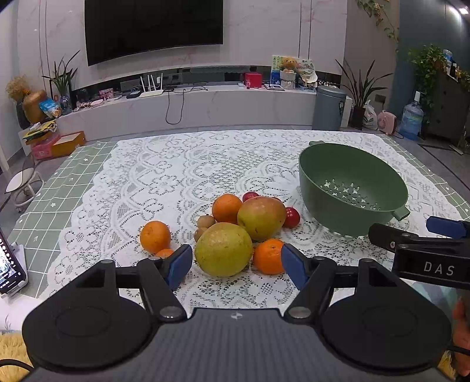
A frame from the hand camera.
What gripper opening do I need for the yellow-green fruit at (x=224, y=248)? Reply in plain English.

I'd say 2.5 in.

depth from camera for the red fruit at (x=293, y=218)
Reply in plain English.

I'd estimate 12.8 in.

